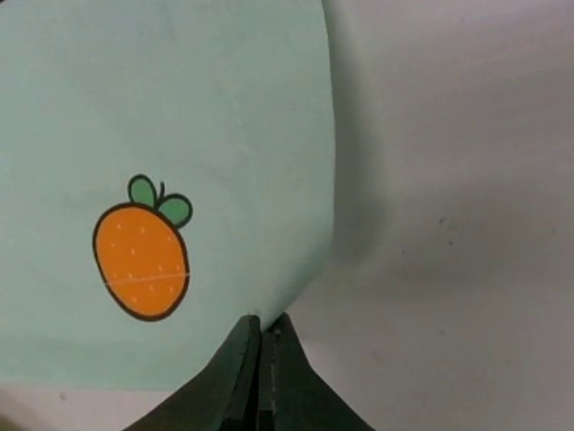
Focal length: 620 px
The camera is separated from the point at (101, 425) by 9.8 inches.
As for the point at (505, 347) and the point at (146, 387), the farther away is the point at (146, 387).
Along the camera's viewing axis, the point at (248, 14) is 5.7 inches out.
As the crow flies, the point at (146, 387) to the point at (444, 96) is 5.9 inches.
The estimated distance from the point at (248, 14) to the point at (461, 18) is 1.9 inches.
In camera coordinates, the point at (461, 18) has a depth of 5.1 inches.
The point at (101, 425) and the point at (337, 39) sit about 7.3 inches from each other.
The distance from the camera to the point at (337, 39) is 5.5 inches.
